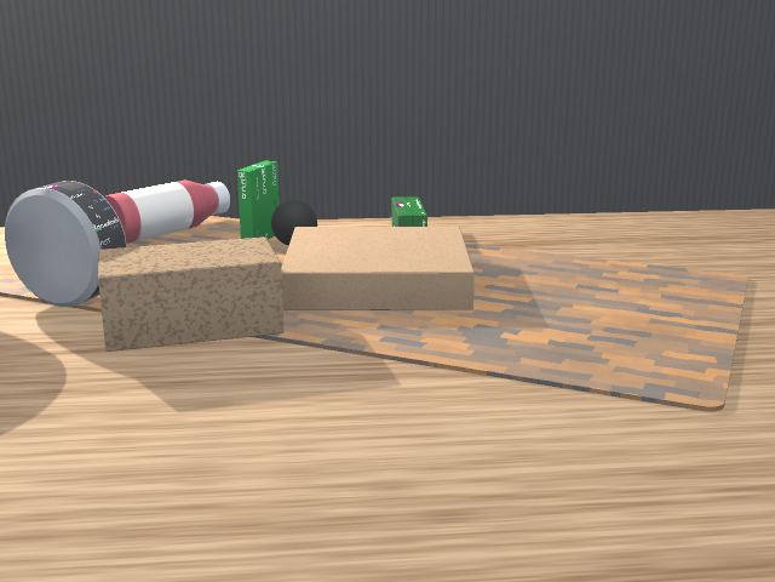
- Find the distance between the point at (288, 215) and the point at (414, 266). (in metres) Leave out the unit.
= 0.17
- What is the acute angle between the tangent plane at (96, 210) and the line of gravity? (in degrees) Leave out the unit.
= 41
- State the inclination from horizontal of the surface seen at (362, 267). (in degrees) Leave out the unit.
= 1
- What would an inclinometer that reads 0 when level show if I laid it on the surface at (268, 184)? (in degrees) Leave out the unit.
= 90
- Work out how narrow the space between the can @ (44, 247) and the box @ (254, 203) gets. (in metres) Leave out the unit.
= 0.16
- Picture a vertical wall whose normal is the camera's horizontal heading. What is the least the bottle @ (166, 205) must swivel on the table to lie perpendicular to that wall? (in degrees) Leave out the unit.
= 41
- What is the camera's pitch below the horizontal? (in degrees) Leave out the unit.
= 19
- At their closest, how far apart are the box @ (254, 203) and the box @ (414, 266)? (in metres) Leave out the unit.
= 0.06
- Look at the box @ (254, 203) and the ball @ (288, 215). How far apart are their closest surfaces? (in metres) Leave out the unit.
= 0.01
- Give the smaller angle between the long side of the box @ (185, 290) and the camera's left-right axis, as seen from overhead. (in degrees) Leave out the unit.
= 16
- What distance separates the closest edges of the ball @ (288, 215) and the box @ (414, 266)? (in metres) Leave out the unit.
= 0.02
